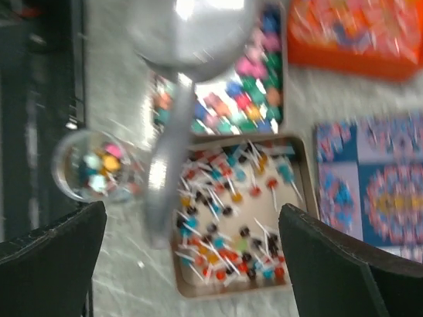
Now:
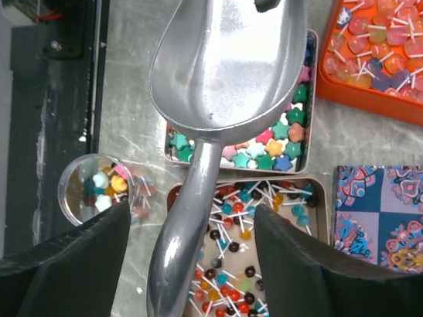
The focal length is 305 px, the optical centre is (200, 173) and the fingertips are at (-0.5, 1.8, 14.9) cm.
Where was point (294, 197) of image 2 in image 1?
[277, 156]
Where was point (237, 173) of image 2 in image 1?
[222, 138]
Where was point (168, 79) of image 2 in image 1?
[145, 34]
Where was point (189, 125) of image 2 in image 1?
[166, 61]
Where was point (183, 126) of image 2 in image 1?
[161, 63]
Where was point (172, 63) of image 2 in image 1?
[148, 22]
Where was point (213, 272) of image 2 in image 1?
[209, 237]
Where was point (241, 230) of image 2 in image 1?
[233, 194]
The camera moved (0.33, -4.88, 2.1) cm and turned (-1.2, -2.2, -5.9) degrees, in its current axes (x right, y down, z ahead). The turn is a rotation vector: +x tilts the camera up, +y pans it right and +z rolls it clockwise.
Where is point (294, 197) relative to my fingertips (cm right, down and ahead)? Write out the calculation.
Same point in image 1: (277, 156)
Lens distortion: small
With the camera's turn undone = (277, 156) rotated by (1.2, 2.2, 5.9) degrees = (291, 158)
Shift in y = 158 - 197 = -39 px
Pixels from centre = 158 - 173 = -15 px
Depth = (focal length × move down - pixels from centre × move ahead) / shift = (305 × (-4.88) - (-15) × 2.1) / (-39) = (-1488.4 - (-31.5)) / (-39) = -1456.9 / (-39) = 37.4 cm
Right of the camera = (x - centre x) × depth / focal length = (294 - 200) × 37.4 / 305 = 11.5 cm
Down from the camera = (y - centre y) × depth / focal length = (197 - 173) × 37.4 / 305 = 2.9 cm
Offset = (right, down, depth) - fingertips = (11.5, 2.9, 37.4) - (-0.5, 1.8, 14.9) = (12.0, 1.1, 22.5) cm
Is that point where the fingertips would close? no
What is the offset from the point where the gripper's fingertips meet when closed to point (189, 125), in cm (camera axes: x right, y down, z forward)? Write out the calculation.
Same point in image 1: (166, 61)
Lens distortion: small
With the camera's turn undone = (166, 61) rotated by (1.2, 2.2, 5.9) degrees = (190, 52)
Shift in y = 52 - 125 = -73 px
Pixels from centre = 52 - 173 = -121 px
Depth = (focal length × move down - pixels from centre × move ahead) / shift = (305 × (-4.88) - (-121) × 2.1) / (-73) = (-1488.4 - (-254.1)) / (-73) = -1234.3 / (-73) = 16.9 cm
Right of the camera = (x - centre x) × depth / focal length = (189 - 200) × 16.9 / 305 = -0.6 cm
Down from the camera = (y - centre y) × depth / focal length = (125 - 173) × 16.9 / 305 = -2.7 cm
Offset = (right, down, depth) - fingertips = (-0.6, -2.7, 16.9) - (-0.5, 1.8, 14.9) = (-0.1, -4.5, 2.0) cm
Is that point where the fingertips would close? no
